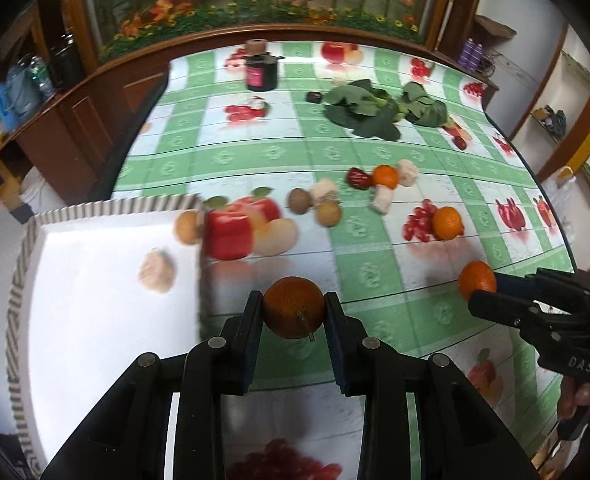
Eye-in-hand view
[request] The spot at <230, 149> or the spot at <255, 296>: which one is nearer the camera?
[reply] The spot at <255, 296>
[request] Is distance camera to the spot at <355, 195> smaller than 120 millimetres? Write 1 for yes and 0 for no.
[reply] 0
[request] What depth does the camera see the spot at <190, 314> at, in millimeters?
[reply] Approx. 164 millimetres
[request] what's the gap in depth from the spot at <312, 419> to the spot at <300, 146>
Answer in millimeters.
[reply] Approx. 131 millimetres
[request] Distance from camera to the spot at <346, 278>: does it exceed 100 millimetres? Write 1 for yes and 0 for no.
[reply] 1
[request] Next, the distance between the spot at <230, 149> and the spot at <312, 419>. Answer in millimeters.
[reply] Approx. 283 millimetres
